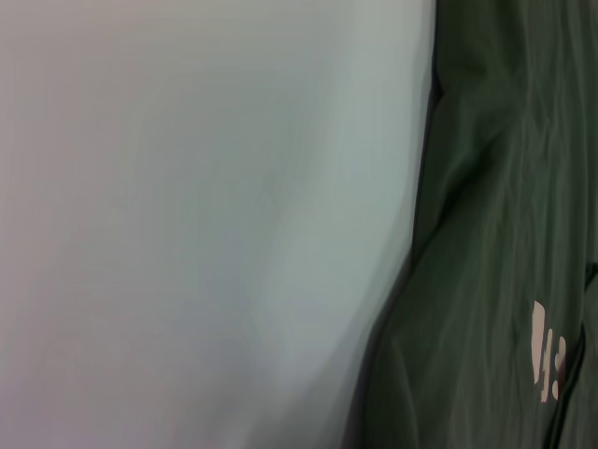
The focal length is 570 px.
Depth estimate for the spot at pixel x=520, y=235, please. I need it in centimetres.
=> 32.8
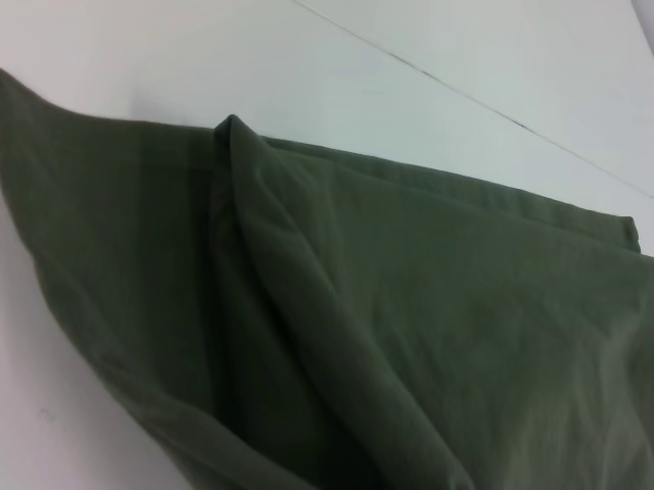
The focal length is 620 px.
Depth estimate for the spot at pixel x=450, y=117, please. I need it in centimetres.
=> 41.5
